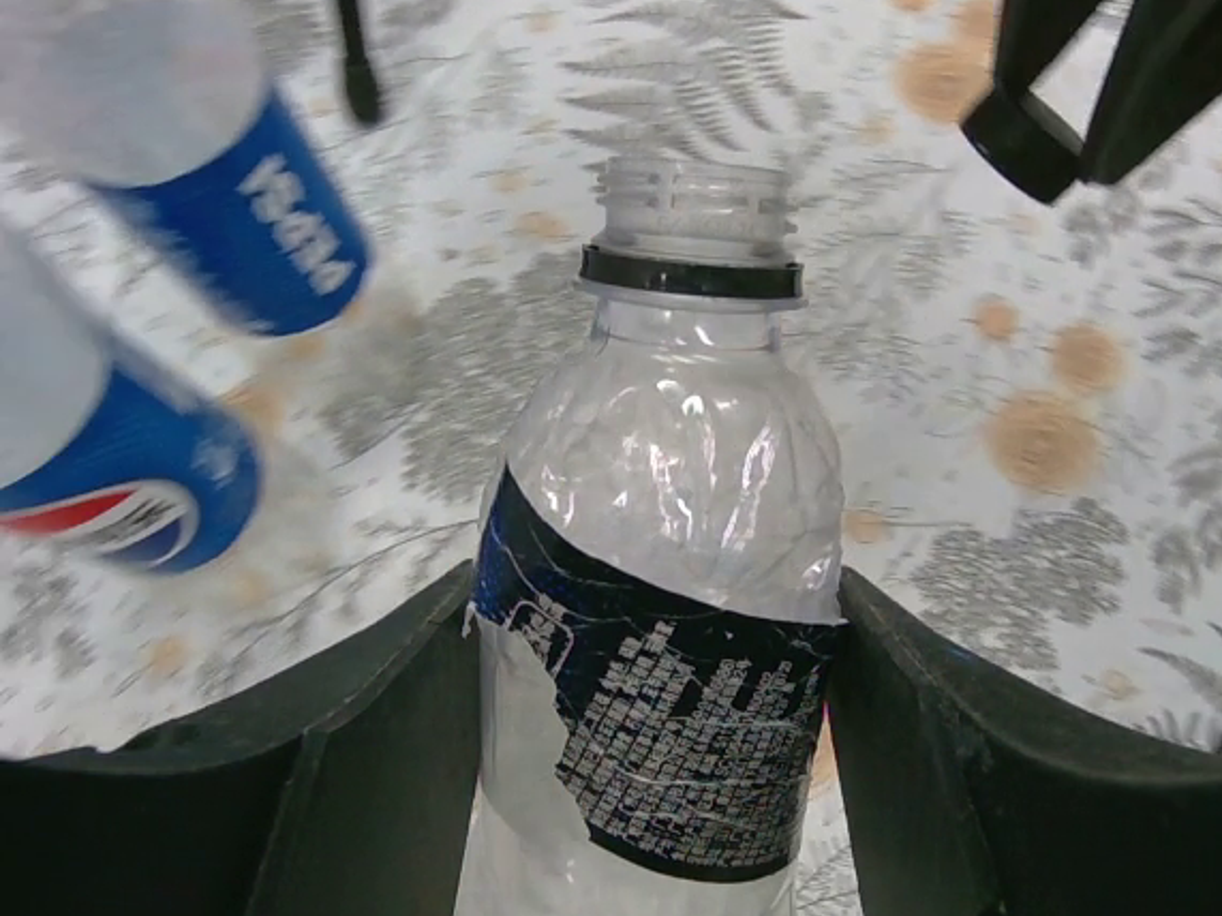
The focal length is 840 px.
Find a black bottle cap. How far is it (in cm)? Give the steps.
Location: (1015, 131)
Edges: (983, 101), (1071, 182)
Size in pixels = √((1071 − 983)² + (182 − 101)²) = 120 px
Real size ≈ 2.6 cm
Distance from the camera = focal length × real size ÷ size in pixels = 840 × 2.6 ÷ 120 = 18.2 cm
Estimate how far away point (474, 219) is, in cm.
35.2
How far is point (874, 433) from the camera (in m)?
0.322
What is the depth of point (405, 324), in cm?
33.6
